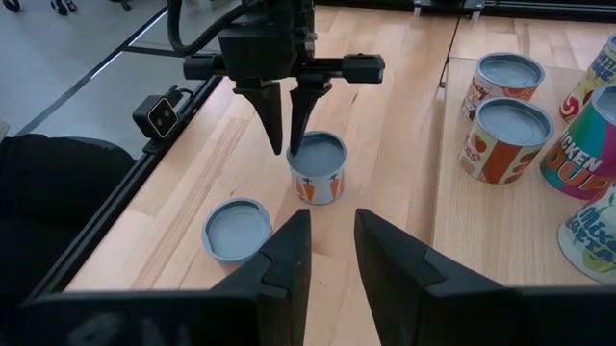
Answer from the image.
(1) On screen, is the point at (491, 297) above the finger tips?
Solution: No.
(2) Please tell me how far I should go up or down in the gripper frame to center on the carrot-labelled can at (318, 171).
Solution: Move the gripper 5.7 cm down.
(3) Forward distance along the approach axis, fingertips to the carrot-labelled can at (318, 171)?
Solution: 20.8 cm from the fingertips.
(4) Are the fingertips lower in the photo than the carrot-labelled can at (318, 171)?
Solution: Yes.
